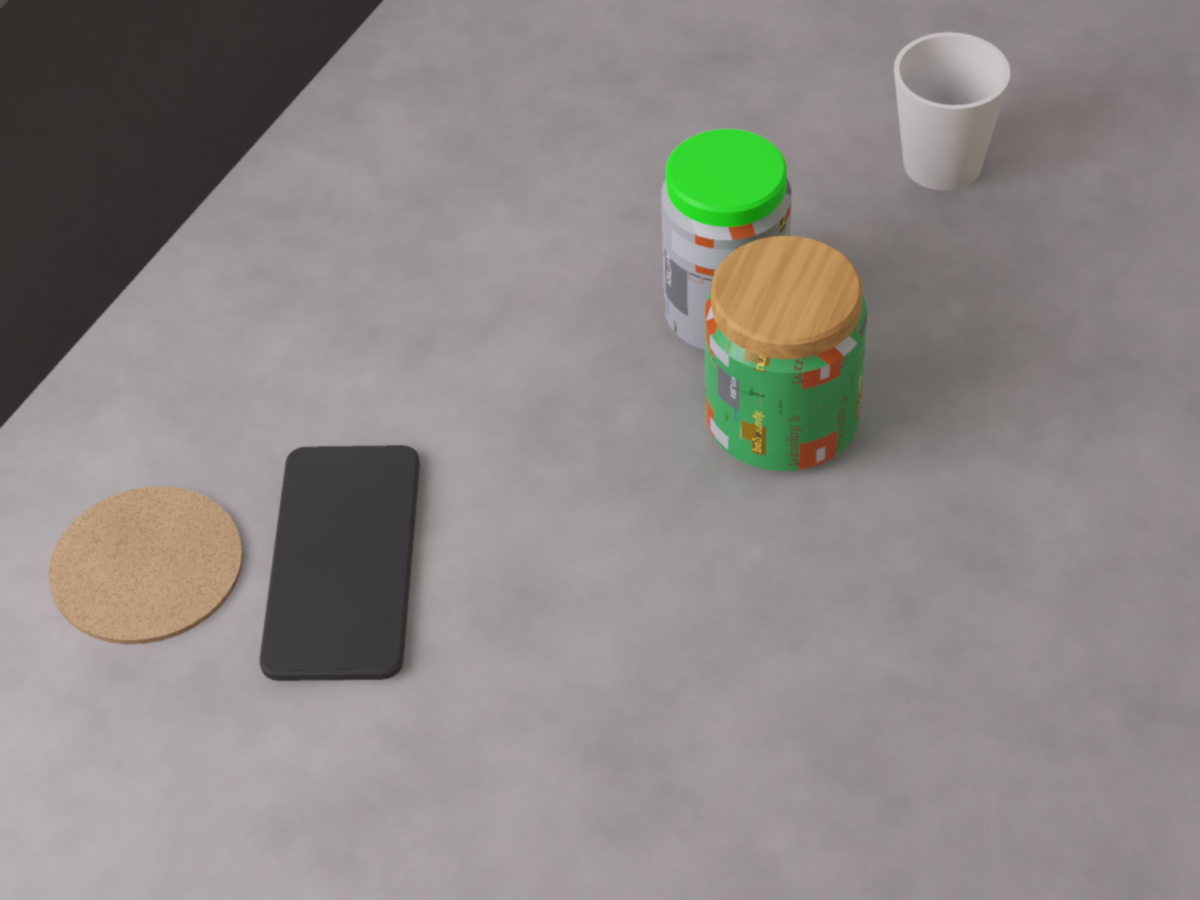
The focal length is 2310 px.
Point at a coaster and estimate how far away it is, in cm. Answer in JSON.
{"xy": [145, 565], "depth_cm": 124.3}
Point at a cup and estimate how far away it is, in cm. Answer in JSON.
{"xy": [941, 130], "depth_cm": 136.4}
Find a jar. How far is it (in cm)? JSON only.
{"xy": [716, 215], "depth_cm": 124.5}
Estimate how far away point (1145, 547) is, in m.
1.229
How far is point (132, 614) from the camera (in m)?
1.223
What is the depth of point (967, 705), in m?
1.170
